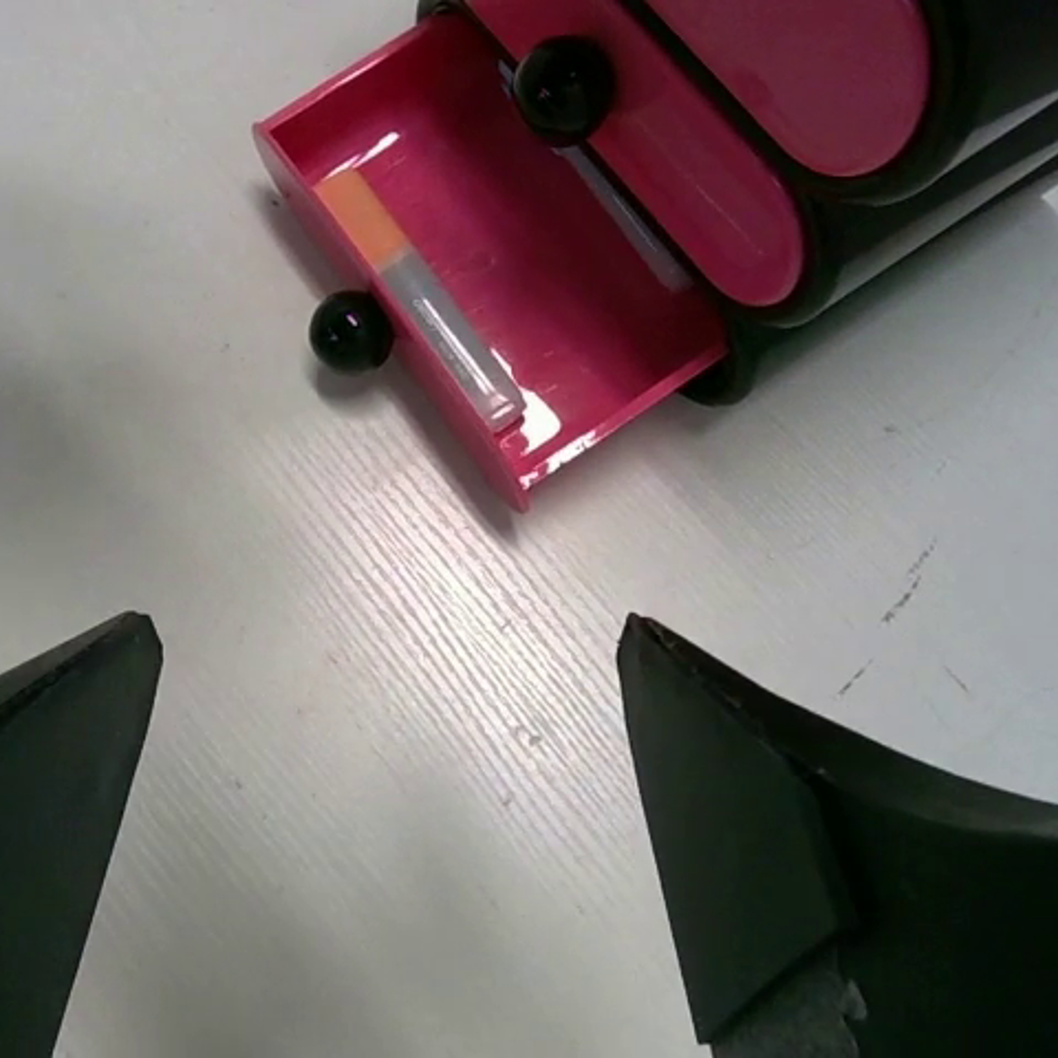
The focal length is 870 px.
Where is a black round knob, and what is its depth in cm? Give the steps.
Location: (567, 82)
Endpoints: (529, 125), (603, 50)
Apparent size = sqrt((603 - 529)^2 + (125 - 50)^2) = 105 px
Physical size: about 2.9 cm
Depth = focal length * physical size / apparent size = 870 * 2.9 / 105 = 24.0 cm
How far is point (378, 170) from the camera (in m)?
0.347
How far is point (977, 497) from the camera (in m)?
0.323
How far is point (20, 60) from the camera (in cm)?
37.1
